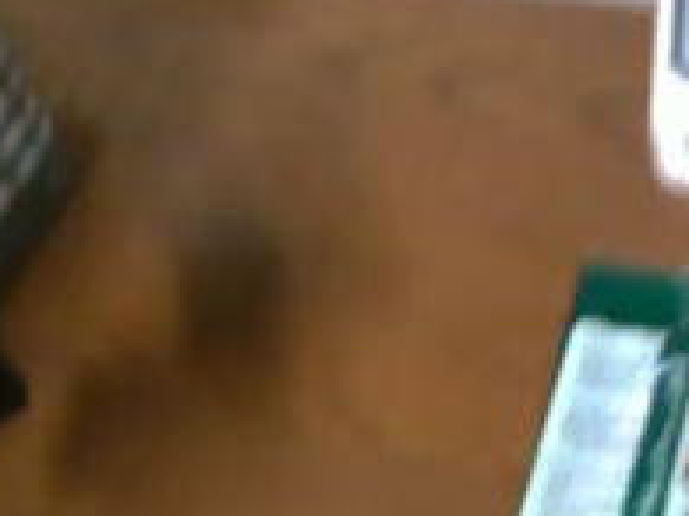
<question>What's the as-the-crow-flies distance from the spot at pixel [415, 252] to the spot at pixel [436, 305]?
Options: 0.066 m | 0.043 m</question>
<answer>0.043 m</answer>
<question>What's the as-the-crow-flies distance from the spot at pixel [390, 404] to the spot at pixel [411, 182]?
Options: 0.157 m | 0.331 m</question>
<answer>0.157 m</answer>
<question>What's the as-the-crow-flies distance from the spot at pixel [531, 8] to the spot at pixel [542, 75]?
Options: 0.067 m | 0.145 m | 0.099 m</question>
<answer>0.067 m</answer>
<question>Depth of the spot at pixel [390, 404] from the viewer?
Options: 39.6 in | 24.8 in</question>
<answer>24.8 in</answer>
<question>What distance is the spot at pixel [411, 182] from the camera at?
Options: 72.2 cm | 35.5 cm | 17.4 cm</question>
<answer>72.2 cm</answer>
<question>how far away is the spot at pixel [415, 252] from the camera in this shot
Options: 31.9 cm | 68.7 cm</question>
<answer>68.7 cm</answer>
